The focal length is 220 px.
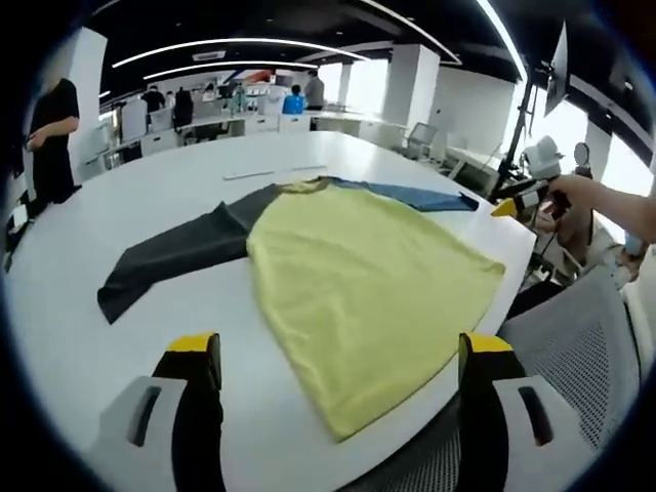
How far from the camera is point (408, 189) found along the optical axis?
0.55 m

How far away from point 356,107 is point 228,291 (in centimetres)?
596.8

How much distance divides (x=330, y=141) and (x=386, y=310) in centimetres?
89.1

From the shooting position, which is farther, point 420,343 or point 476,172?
point 476,172

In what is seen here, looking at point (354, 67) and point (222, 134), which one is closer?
point (222, 134)

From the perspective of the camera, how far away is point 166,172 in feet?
1.70

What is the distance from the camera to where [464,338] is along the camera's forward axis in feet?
0.30

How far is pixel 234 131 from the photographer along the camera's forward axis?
226.2cm

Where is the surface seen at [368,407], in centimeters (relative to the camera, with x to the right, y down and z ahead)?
(2.6, 13.6, 14.3)

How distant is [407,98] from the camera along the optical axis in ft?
11.07

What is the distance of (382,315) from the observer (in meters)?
0.23

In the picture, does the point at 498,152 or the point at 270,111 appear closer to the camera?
the point at 270,111

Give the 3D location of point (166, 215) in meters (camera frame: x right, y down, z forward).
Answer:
(-0.336, -0.056, 0.328)

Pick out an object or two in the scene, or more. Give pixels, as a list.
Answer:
- grey mesh chair (574, 347)
- white table (122, 196)

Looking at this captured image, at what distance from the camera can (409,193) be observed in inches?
20.55

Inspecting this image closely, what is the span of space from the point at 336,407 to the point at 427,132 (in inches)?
143.31

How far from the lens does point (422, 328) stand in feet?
0.70

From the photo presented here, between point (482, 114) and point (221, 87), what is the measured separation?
6395mm
